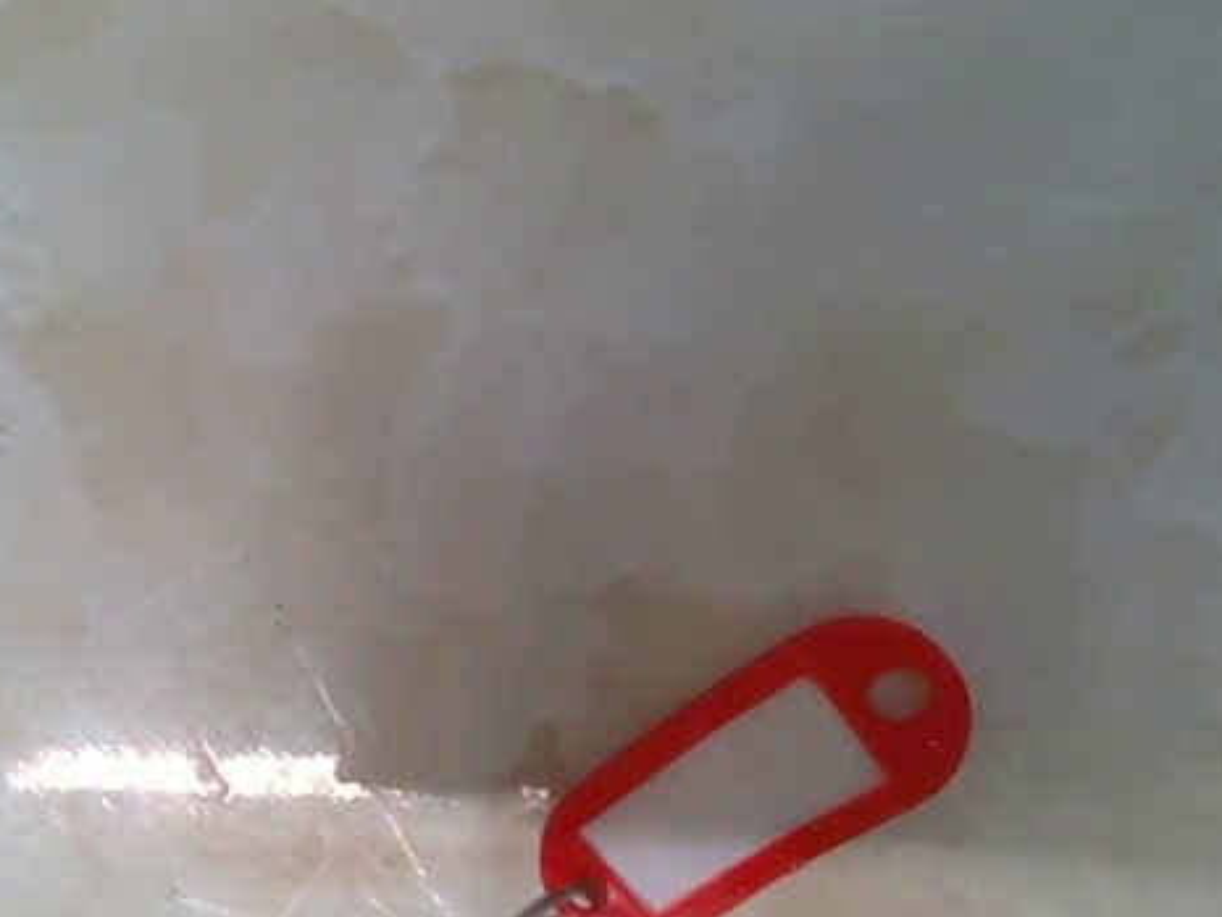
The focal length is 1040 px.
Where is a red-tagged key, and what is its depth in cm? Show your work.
Location: (839, 729)
Endpoints: (554, 893), (953, 664)
Size in the image = √((953 − 554)² + (893 − 664)²) = 460 px
True size ≈ 4.9 cm
Distance = focal length × true size ÷ size in the image = 1040 × 4.9 ÷ 460 = 11.1 cm
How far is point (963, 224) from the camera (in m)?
0.091
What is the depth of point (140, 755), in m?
0.118
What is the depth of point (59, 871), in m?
0.125
